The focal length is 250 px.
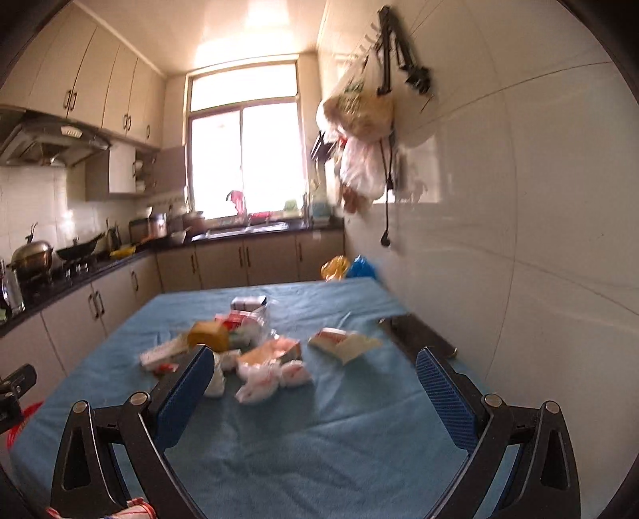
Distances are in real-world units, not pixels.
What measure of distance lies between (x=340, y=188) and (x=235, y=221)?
124.8 centimetres

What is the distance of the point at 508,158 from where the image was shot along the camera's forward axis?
281 mm

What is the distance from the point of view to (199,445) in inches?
8.21

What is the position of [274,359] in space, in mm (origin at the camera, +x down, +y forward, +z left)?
(124, 349, 59)

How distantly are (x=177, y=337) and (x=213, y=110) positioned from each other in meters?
2.325

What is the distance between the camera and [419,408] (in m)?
0.254

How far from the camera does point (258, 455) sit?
20.5 cm

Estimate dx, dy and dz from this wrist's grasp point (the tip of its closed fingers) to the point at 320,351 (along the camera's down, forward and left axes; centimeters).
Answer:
(9.1, 27.4, -0.9)

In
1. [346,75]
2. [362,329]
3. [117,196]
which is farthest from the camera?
[117,196]

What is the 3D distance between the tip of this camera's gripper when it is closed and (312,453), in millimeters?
169

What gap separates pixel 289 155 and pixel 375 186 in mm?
1498

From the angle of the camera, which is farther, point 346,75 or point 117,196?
point 117,196

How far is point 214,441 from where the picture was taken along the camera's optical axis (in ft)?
0.715

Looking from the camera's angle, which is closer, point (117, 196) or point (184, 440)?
point (184, 440)

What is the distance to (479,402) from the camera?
62mm

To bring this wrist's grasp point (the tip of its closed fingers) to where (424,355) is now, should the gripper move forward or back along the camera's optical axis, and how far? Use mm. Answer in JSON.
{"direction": "back", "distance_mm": 28}

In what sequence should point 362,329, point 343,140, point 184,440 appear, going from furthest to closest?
1. point 343,140
2. point 362,329
3. point 184,440

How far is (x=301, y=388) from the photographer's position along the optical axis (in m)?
0.315

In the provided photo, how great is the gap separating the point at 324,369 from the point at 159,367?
0.908 feet

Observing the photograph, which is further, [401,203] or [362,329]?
[401,203]

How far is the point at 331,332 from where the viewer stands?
407mm

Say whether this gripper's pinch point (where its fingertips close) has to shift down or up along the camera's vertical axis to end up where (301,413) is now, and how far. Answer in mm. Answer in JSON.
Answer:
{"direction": "down", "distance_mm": 133}

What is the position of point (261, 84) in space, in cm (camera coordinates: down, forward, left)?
(-185.4, 180.5, 51.2)

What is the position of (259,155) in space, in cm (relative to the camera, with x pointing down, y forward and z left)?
(-110.8, 201.4, 50.1)

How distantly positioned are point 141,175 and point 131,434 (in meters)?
2.573

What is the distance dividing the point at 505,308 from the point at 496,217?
0.167 meters

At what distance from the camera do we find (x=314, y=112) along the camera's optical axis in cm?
187.1
